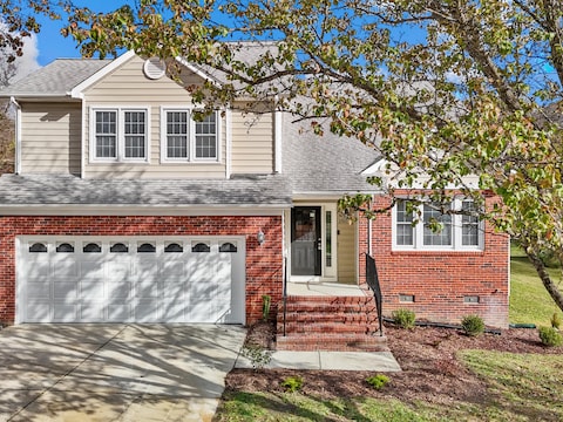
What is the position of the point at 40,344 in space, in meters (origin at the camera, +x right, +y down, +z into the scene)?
(-5.28, 2.92, 9.73)

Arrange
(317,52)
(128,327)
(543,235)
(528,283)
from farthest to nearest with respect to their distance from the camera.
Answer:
1. (528,283)
2. (128,327)
3. (317,52)
4. (543,235)

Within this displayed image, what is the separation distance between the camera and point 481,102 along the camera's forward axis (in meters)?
5.37

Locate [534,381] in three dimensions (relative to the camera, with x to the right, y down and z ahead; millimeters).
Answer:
(4707, 3181, 8469)

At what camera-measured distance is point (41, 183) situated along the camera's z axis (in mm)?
11866

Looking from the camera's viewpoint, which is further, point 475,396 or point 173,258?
point 173,258

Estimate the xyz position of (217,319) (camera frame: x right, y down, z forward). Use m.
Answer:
(-1.64, 2.77, 11.44)

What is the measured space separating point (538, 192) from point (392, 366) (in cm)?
529

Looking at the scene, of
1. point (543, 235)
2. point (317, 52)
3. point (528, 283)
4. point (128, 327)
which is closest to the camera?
point (543, 235)

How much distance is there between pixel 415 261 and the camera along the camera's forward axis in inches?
493

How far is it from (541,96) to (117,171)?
9.97 metres

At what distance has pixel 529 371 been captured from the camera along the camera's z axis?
9.01 m

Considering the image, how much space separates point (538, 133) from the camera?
4.49 m

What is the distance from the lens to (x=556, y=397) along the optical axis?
306 inches

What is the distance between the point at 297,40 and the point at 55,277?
28.7 feet

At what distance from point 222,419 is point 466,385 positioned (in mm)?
4390

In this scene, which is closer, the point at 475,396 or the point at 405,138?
the point at 405,138

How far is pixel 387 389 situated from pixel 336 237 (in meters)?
6.25

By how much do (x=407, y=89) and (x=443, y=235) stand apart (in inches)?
183

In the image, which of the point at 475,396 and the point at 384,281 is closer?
the point at 475,396

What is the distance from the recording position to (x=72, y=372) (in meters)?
8.11

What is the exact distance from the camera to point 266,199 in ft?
36.2

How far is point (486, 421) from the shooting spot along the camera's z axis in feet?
21.7
